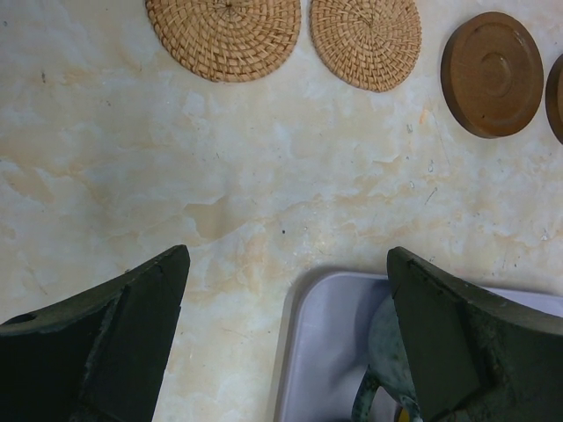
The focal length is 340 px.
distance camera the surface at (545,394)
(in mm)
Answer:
60 mm
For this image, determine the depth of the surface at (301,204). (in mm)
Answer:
259 mm
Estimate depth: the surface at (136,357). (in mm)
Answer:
101 mm
